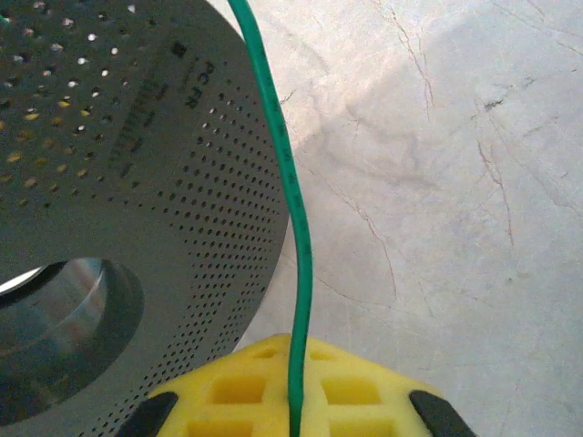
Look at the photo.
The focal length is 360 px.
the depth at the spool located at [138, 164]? The range from the camera to the spool located at [138, 164] is 8.6 centimetres.
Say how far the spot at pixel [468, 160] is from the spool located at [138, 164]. The distance from the spot at pixel [468, 160] to the spool located at [138, 164] is 15.0 centimetres.
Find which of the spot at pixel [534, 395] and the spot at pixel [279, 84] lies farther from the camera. Comparing the spot at pixel [279, 84] and the spot at pixel [534, 395], the more distant object is the spot at pixel [279, 84].
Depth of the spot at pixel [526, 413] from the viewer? The camera depth at the spot at pixel [526, 413] is 13.5 centimetres.
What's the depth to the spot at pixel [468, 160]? The spot at pixel [468, 160] appears at a camera distance of 17.1 centimetres.
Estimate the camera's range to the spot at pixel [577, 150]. Seen from the camera, the spot at pixel [577, 150] lies at a depth of 15.5 centimetres.
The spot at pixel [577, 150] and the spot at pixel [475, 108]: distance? The direct distance between the spot at pixel [577, 150] and the spot at pixel [475, 108] works out to 4.7 centimetres.
